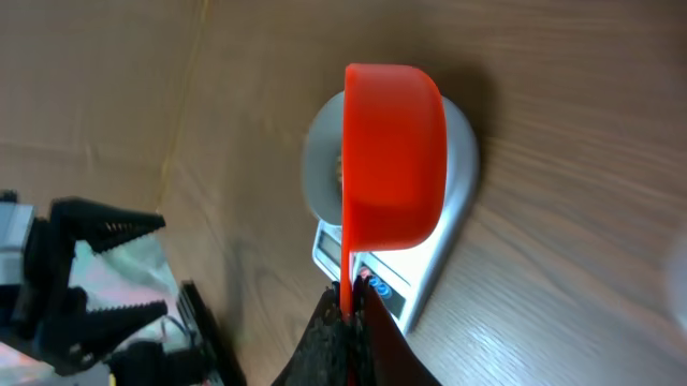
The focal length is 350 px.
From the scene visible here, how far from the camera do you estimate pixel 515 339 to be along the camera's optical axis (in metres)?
0.26

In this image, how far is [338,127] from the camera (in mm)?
334

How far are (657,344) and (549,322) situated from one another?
0.185 feet

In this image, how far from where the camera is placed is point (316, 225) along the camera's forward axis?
1.477 ft

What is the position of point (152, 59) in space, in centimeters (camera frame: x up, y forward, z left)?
(32.5, 85.3, 46.2)

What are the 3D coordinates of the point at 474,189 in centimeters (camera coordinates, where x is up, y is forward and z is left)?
(0.1, 29.4, -11.4)

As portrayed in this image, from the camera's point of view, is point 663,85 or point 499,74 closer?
point 663,85

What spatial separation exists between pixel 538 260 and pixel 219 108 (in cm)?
66.0

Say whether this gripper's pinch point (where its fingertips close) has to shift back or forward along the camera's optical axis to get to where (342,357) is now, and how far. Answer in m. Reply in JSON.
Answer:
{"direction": "back", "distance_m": 0.022}

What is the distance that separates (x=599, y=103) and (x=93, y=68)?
37.61 inches

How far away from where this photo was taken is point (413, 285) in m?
0.30

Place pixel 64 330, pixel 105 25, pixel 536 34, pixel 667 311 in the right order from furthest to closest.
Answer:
pixel 105 25 > pixel 536 34 > pixel 64 330 > pixel 667 311

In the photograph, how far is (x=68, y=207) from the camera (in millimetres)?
302

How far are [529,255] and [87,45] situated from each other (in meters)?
0.95

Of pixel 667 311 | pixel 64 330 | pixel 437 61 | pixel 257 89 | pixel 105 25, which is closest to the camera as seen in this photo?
pixel 667 311

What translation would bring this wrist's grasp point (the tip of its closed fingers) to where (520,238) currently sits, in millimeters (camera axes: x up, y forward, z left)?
(-2, 169, -137)

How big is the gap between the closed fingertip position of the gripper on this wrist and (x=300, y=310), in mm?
386

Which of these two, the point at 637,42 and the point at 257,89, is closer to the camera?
the point at 637,42

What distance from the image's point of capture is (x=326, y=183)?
343 millimetres

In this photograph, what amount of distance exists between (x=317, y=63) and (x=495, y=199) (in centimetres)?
31.8

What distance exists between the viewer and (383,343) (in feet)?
0.22

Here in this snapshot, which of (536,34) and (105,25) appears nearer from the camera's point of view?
(536,34)

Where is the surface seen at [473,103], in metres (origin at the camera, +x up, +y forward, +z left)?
(0.077, 0.304, -0.117)

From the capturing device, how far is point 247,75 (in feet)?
2.13

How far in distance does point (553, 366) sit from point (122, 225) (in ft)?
1.23

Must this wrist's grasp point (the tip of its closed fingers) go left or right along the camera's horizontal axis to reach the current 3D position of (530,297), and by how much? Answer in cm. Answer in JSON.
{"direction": "right", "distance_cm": 14.0}

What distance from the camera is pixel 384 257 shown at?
33.3cm
